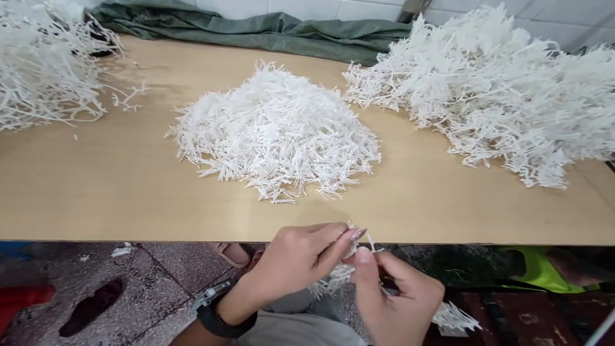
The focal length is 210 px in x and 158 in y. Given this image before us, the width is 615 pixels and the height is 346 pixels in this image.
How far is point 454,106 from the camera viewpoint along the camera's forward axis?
0.444 m

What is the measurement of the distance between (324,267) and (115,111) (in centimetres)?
43.0

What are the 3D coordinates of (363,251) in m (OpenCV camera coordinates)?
(0.045, 0.085, 0.168)

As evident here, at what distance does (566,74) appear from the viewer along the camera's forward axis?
0.404 metres

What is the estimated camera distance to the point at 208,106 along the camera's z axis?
1.053 feet

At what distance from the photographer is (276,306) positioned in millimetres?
300

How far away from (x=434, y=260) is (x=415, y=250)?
97 mm

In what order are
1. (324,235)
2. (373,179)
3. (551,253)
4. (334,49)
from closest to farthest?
(324,235) → (373,179) → (334,49) → (551,253)

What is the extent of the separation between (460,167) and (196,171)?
423 millimetres

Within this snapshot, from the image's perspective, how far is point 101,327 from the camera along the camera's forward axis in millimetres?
610

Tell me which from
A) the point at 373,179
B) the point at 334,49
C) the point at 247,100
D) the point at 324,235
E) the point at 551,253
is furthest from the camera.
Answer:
the point at 551,253

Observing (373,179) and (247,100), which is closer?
(247,100)

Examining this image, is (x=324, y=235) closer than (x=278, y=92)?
Yes

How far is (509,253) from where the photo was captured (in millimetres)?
1254

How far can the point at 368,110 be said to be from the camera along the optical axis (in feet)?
1.504

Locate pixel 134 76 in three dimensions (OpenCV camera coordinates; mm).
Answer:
(-317, -229, 394)

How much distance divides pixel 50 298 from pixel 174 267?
0.467m

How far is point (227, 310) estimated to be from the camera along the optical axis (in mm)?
176

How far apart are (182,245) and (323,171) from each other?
947mm

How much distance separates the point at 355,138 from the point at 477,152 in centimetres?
22.8

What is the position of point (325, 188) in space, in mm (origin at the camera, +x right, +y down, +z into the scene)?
(23, 30, 294)

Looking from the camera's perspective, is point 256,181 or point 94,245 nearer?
point 256,181

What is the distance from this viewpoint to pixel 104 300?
0.640 meters
